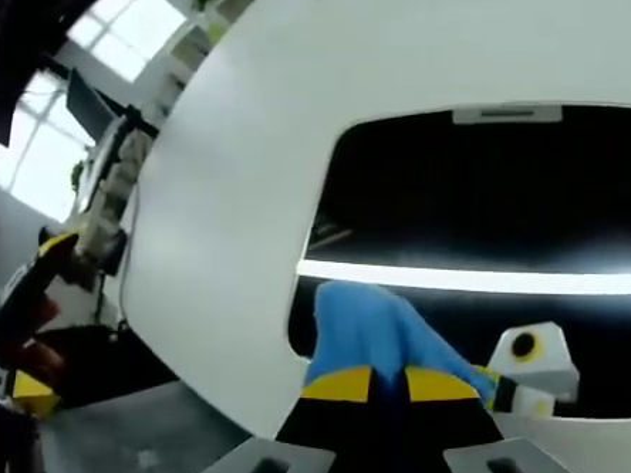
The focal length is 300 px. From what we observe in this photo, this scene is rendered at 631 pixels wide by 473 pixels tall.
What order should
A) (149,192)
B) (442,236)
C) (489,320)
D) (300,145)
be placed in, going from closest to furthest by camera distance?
(489,320), (442,236), (300,145), (149,192)

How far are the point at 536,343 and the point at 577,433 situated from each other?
0.05m

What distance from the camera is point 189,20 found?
3655 millimetres

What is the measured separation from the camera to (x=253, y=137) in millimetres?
308

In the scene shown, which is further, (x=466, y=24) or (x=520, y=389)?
(x=466, y=24)

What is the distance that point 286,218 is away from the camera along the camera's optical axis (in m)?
0.22

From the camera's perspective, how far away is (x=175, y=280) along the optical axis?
1.019ft

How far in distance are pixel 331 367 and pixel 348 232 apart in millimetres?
82

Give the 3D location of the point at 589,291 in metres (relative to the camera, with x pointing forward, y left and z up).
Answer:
(0.084, -0.111, -0.024)

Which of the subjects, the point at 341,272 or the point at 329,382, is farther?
the point at 341,272

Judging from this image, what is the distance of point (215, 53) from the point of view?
2.311 feet

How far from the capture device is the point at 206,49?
394.5 cm

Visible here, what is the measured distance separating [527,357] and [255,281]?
0.18 meters

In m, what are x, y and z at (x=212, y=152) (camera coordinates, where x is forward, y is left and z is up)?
(0.367, 0.138, 0.107)

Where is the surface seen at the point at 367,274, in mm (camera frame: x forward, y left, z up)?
(158, -28, -21)

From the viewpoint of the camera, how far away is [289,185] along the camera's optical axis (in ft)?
0.77

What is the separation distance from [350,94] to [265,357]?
0.21 metres

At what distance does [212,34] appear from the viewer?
322.2 centimetres

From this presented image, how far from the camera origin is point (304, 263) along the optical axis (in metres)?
0.19

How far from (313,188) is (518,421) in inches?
7.51

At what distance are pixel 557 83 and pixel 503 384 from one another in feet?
0.58

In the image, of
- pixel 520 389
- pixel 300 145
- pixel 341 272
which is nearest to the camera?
pixel 520 389

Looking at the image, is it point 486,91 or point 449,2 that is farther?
point 449,2
